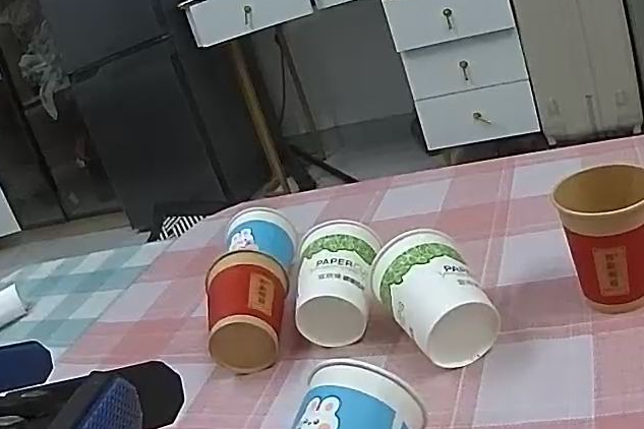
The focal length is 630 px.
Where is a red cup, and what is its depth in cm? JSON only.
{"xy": [619, 247], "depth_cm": 38.7}
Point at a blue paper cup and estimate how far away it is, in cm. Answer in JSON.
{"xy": [358, 422], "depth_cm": 30.8}
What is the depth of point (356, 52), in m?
2.317
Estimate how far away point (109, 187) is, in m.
2.425
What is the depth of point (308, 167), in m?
2.359
